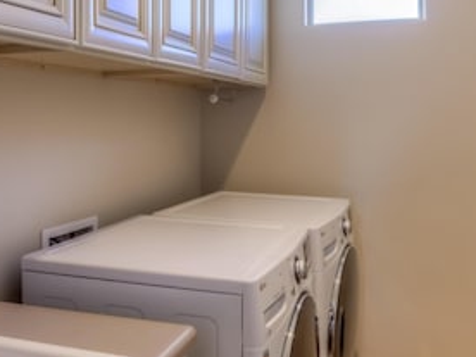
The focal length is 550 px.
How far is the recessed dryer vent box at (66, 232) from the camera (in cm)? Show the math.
Edge pixels: (40, 240), (98, 221)
Actual size ≈ 19.1 cm
Size in the image = sqrt((98 - 40)^2 + (240 - 221)^2) = 61 px
Distance = focal length * actual size / size in the image = 550 * 19.1 / 61 = 172.2 cm
